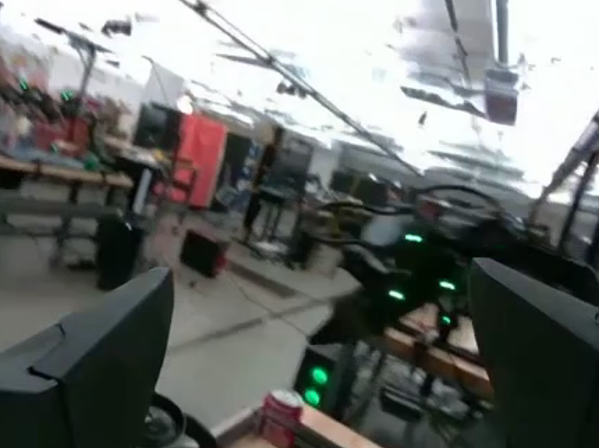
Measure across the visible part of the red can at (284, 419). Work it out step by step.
Real size ≈ 6.7 cm
Opposite edges: (260, 415), (300, 423)
Apparent size = √((300 - 260)² + (423 - 415)²) = 41 px
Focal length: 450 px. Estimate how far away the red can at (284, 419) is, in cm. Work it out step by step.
Depth = focal length · real size / apparent size = 450 · 6.7 / 41 = 73.5 cm
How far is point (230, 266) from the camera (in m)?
5.099
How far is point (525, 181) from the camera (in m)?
4.871
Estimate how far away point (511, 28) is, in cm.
342.1
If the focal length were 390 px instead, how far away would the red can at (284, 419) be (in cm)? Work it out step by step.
Depth = focal length · real size / apparent size = 390 · 6.7 / 41 = 63.7 cm
